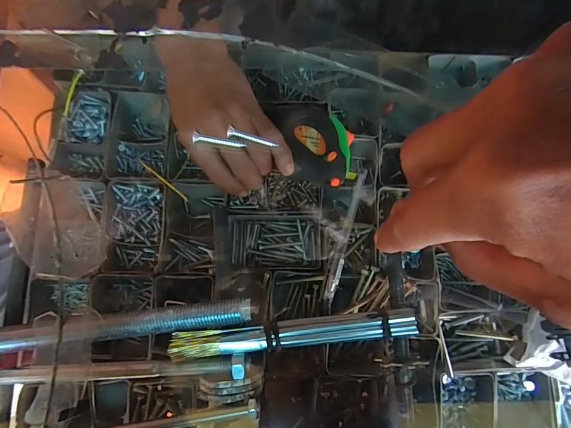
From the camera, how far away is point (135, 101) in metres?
0.406

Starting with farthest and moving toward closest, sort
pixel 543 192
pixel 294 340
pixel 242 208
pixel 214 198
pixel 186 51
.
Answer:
pixel 214 198 > pixel 242 208 > pixel 186 51 > pixel 294 340 > pixel 543 192

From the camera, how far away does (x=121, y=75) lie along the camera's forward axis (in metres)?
0.416

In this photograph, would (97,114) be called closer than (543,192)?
No

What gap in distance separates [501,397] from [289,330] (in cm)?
28.9

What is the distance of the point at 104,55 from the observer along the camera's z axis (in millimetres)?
231

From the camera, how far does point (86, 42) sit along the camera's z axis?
232 mm

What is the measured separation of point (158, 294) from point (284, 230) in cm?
14.2

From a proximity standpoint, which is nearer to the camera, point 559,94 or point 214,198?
point 559,94

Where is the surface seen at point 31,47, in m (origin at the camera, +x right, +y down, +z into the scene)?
(-0.159, -0.104, 0.233)

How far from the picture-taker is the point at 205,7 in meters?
0.237

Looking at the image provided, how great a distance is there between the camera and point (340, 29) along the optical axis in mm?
1125

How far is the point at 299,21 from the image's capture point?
1103mm

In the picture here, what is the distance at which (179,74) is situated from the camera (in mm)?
312

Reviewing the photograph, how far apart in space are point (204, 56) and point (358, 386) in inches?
13.50

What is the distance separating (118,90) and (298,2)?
878 millimetres

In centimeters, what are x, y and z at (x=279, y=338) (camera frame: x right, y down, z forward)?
(-0.4, 7.6, 21.1)

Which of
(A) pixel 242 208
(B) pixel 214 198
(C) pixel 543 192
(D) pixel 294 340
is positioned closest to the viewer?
(C) pixel 543 192

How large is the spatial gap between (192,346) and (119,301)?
19.7 cm

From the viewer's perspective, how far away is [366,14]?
1263 millimetres

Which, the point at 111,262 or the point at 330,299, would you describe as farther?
the point at 111,262

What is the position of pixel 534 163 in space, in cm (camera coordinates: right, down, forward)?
(5.8, -1.2, 8.0)

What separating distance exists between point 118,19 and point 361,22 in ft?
4.125
